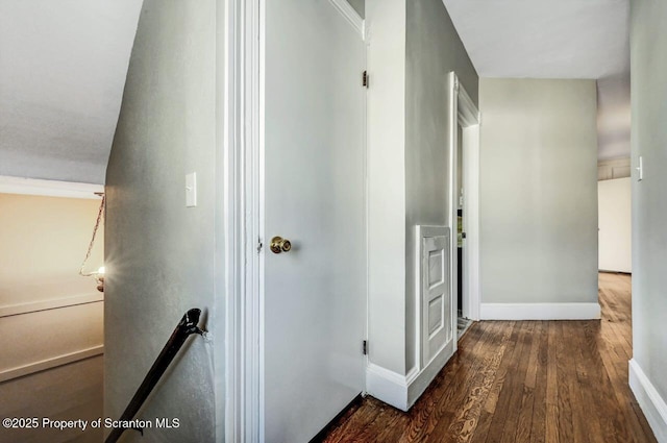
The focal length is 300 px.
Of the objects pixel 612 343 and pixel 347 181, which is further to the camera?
pixel 612 343

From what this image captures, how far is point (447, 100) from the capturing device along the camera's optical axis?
215 cm

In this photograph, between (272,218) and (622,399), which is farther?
(622,399)

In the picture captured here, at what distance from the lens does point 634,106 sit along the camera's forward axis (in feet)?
5.66

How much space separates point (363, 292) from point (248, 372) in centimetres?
76

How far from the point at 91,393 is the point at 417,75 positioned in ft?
15.3

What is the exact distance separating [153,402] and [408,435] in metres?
1.16

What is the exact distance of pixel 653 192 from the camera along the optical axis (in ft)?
4.67

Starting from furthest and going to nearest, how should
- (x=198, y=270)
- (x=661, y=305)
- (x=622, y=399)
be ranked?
(x=622, y=399) > (x=661, y=305) > (x=198, y=270)

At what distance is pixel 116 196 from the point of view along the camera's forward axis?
188 centimetres

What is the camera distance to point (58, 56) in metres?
1.47

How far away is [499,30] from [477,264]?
1999mm

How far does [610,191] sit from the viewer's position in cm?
582

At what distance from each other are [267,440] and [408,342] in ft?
2.63

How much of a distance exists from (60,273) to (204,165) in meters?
3.57

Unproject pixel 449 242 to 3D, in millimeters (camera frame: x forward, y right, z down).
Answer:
(2109, 808, 145)

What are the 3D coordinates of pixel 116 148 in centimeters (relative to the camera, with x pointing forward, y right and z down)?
(190, -136, -46)

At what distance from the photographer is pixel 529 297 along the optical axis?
118 inches

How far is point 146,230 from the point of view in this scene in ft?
4.92

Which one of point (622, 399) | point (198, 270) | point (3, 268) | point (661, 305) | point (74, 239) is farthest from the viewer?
point (74, 239)

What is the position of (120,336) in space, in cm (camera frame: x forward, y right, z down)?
(179, -126, 68)

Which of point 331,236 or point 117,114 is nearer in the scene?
point 331,236

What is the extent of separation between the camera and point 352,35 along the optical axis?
1.57 metres
